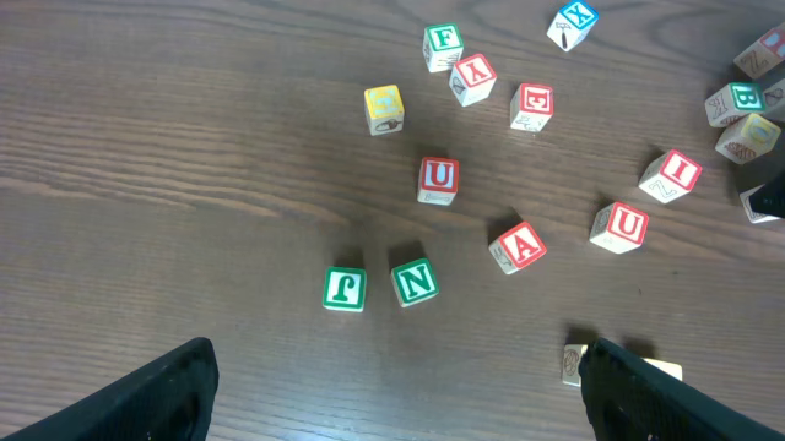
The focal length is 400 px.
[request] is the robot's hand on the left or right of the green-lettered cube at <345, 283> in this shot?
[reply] Right.
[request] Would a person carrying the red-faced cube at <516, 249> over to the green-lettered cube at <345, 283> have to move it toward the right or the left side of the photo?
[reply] Left.
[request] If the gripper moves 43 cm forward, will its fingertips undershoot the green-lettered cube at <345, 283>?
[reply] No.
